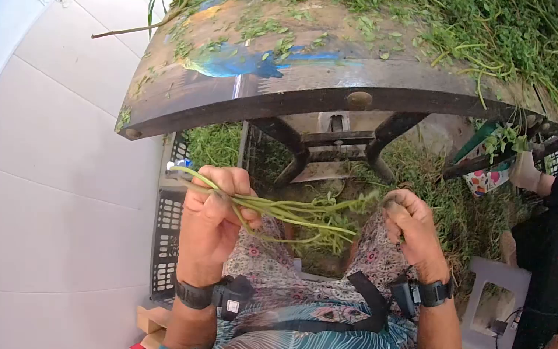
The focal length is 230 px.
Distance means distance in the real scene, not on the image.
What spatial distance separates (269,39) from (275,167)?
0.758 meters

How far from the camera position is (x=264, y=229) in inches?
19.40

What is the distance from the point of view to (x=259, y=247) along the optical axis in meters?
0.453

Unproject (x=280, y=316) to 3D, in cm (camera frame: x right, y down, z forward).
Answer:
(0.4, 21.0, 29.0)

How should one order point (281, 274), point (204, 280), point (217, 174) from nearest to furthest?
point (217, 174)
point (204, 280)
point (281, 274)

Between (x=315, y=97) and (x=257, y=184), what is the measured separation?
67.4 cm

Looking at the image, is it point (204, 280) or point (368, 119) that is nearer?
point (204, 280)

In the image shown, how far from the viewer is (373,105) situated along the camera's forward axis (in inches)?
9.30

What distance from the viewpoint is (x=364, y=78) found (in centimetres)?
21.6

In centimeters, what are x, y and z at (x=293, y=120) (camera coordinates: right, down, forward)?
(6.9, -25.5, 105.2)

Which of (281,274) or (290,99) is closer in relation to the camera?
(290,99)

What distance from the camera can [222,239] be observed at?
0.765 feet

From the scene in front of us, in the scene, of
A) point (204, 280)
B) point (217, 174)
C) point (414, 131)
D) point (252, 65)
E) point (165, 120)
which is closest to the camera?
point (217, 174)

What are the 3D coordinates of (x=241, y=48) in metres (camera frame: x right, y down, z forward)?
(-0.049, -0.172, 0.271)

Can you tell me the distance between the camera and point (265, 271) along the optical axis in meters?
0.417

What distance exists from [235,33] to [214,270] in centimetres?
32.4

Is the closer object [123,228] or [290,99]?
[290,99]

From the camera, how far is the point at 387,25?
23.1 cm

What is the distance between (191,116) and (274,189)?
71.1 centimetres

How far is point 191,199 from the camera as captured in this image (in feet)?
0.710

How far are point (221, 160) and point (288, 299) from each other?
1.864ft

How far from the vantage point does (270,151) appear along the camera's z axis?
1010mm

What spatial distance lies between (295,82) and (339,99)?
0.053 meters
